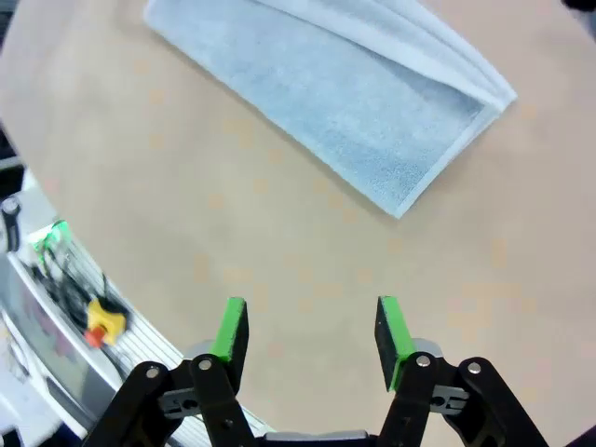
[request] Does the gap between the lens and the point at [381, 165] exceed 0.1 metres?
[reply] Yes
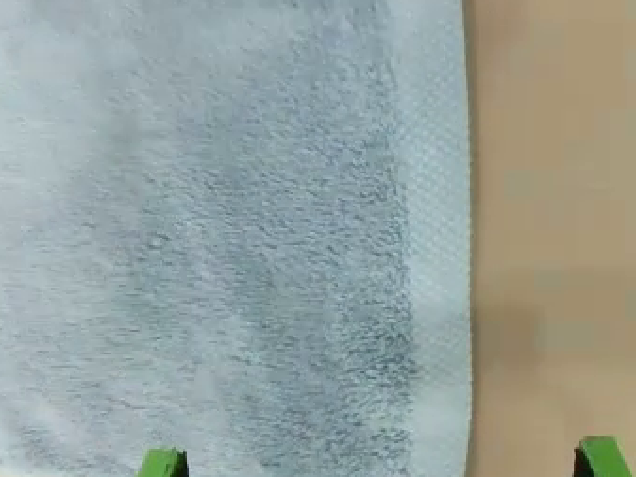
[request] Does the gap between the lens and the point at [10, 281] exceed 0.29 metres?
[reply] No
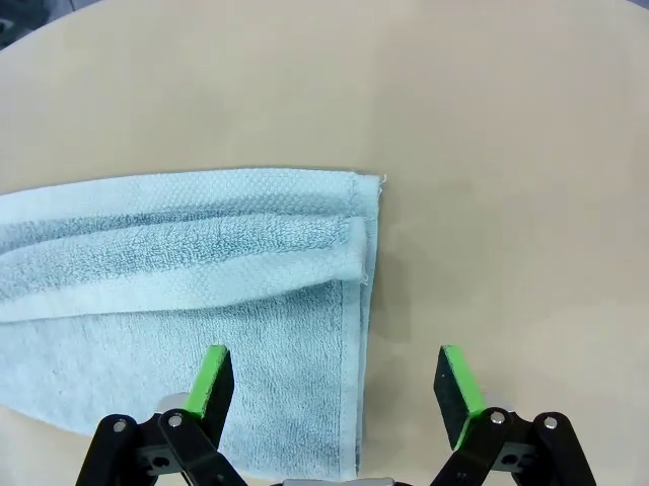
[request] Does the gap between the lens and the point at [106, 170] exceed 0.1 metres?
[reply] Yes
